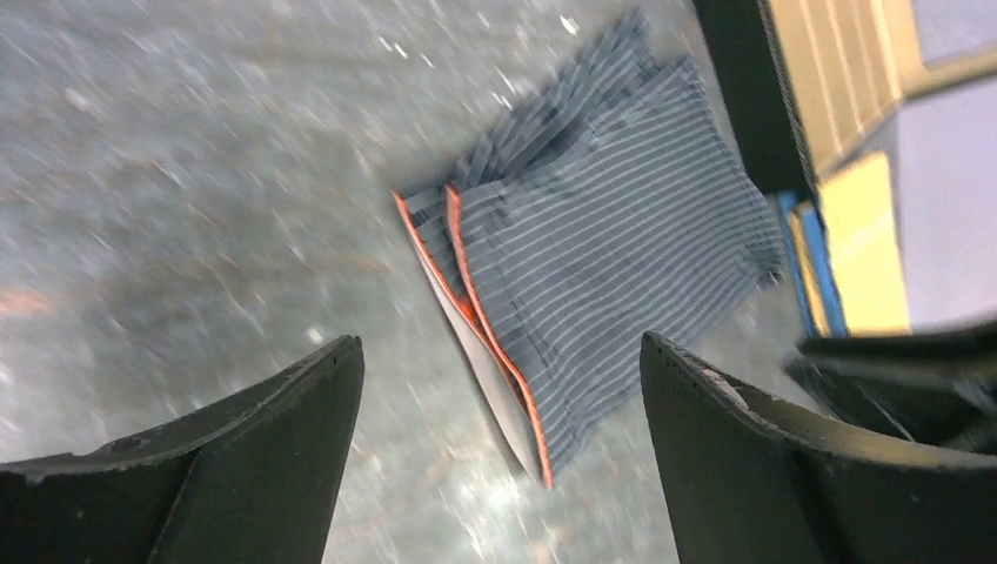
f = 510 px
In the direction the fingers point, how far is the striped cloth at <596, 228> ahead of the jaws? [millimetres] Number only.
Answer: 130
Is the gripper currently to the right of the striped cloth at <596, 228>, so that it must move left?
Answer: No.
